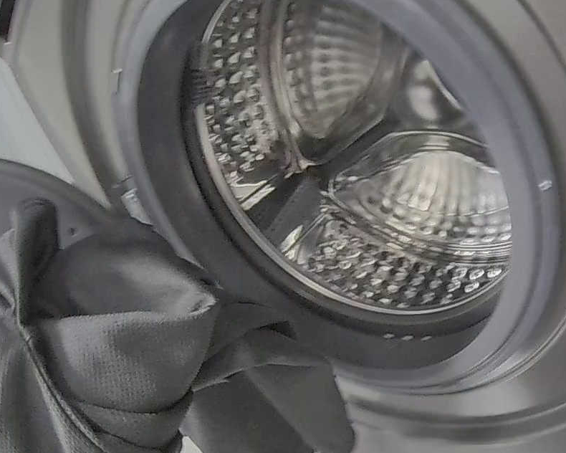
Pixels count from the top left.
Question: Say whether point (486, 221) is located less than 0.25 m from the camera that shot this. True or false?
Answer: false

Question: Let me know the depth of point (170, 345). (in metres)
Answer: about 0.155 m

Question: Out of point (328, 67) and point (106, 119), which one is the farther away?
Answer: point (328, 67)

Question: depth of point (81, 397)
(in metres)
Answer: about 0.144 m

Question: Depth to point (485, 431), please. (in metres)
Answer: about 0.232 m

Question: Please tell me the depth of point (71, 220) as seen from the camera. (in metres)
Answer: about 0.336 m

